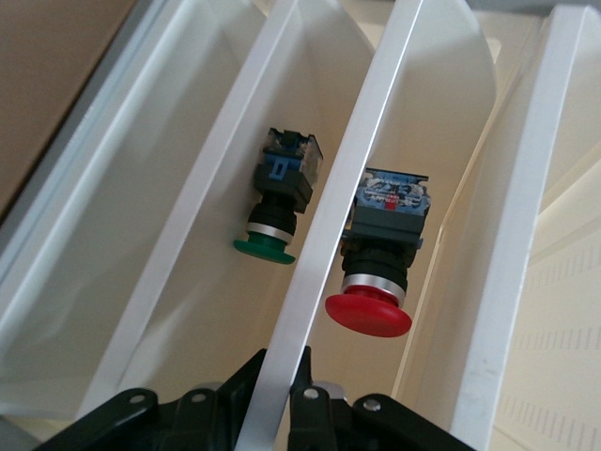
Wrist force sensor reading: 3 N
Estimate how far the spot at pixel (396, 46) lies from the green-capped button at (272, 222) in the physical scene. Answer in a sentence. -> In the real scene, the green-capped button at (272, 222) and the spot at pixel (396, 46) are separated by 10.8cm, point to point.
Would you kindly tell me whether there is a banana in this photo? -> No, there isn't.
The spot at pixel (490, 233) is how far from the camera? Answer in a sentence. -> The camera is separated from the spot at pixel (490, 233) by 14.4cm.
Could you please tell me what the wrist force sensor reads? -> The wrist force sensor reads 3 N.
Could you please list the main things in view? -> There is a green push button, a red push button, white dividers and a black gripper.
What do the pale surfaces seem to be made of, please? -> Plastic, it seems.
